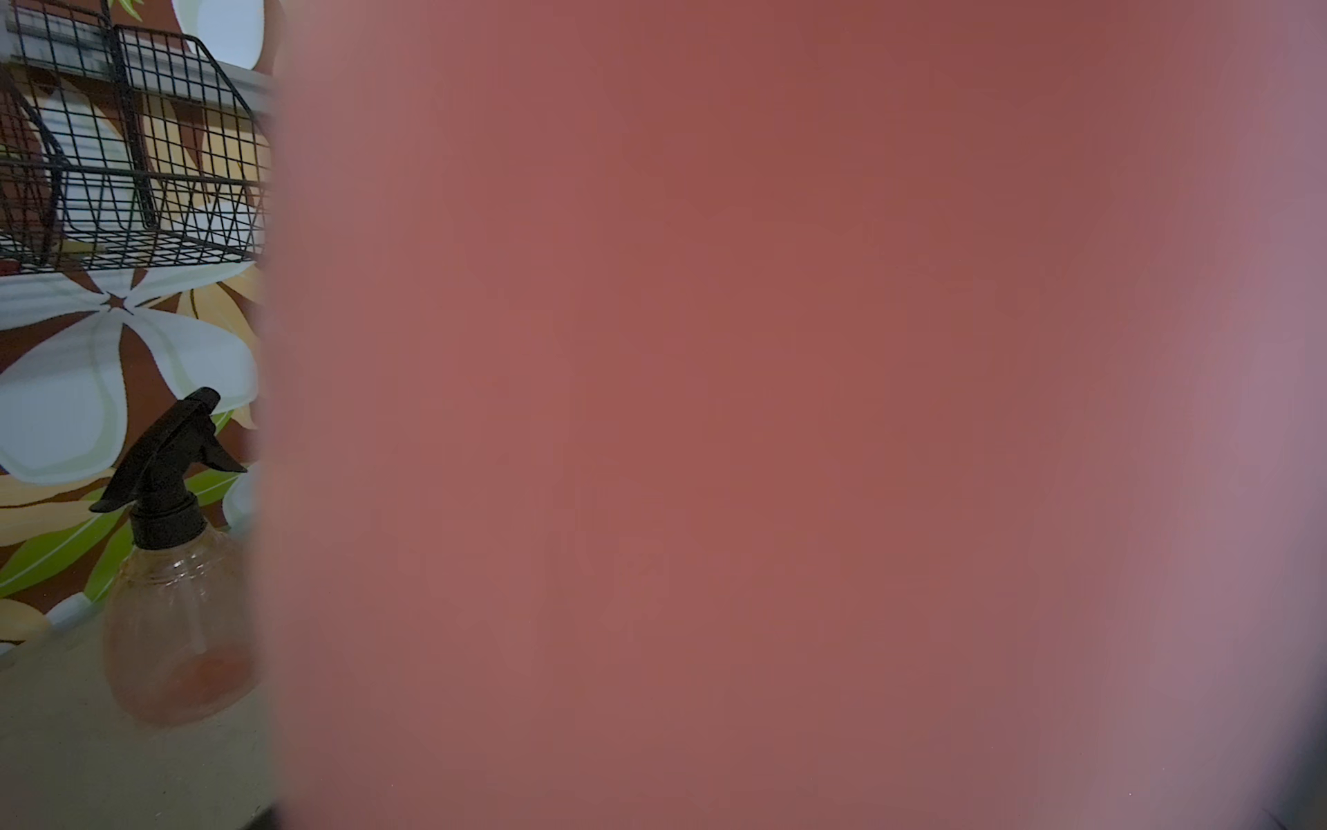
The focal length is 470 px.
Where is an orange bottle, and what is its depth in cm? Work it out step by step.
Position in the image: (171, 624)
Opposite edges: (163, 414), (182, 725)
Span in the image = √((182 - 163)² + (725 - 414)²) = 312 px
Actual span ≈ 19.7 cm
Depth = focal length × actual span / span in the image = 470 × 19.7 / 312 = 29.7 cm
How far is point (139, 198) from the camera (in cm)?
35.3
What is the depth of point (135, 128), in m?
0.348
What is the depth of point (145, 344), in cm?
39.8
